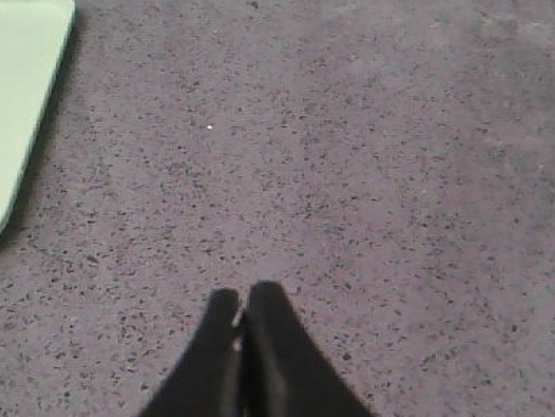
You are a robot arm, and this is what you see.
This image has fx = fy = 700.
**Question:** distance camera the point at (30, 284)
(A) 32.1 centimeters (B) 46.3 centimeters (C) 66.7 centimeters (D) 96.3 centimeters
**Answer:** (A) 32.1 centimeters

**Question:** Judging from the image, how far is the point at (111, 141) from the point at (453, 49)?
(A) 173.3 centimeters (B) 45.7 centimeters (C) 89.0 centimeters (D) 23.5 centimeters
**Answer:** (D) 23.5 centimeters

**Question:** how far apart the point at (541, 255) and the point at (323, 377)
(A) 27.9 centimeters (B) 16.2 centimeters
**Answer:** (A) 27.9 centimeters

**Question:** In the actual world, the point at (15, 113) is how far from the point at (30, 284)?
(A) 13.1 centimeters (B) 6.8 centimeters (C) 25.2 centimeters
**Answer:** (A) 13.1 centimeters

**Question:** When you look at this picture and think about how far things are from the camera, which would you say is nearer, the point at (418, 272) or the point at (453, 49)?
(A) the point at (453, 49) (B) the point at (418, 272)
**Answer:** (B) the point at (418, 272)

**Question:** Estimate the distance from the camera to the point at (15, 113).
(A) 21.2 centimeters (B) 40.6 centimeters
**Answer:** (B) 40.6 centimeters

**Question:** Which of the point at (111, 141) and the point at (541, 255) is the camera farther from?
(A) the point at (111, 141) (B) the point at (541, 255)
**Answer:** (A) the point at (111, 141)

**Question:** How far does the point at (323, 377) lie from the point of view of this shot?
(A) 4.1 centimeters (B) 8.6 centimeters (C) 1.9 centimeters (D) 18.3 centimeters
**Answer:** (B) 8.6 centimeters

